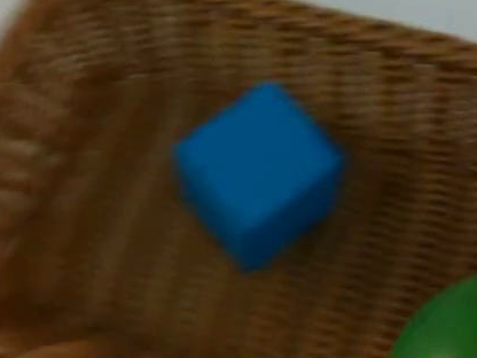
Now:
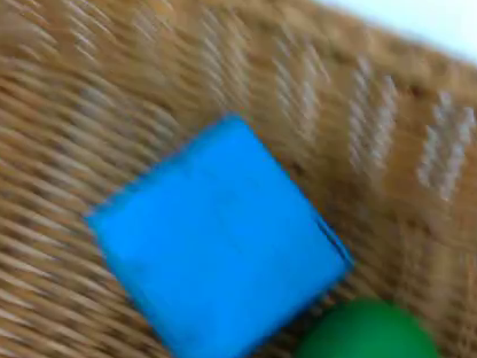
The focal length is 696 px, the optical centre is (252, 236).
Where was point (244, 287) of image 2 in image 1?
[266, 178]
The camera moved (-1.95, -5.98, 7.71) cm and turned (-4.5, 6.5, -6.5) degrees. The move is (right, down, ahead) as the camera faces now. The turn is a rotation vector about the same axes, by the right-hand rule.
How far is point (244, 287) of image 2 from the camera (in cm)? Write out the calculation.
In image 1: (266, 178)
Lens distortion: small
Without the rotation = (266, 178) rotated by (4.5, -6.5, 6.5) degrees = (196, 120)
Parallax in y = 120 - 287 = -167 px
Pixels from centre = 120 - 236 = -116 px
Depth = (focal length × move down - pixels from centre × move ahead) / parallax = (696 × (-5.98) - (-116) × 7.71) / (-167) = (-4162.08 - (-894.36)) / (-167) = -3267.72 / (-167) = 19.6 cm
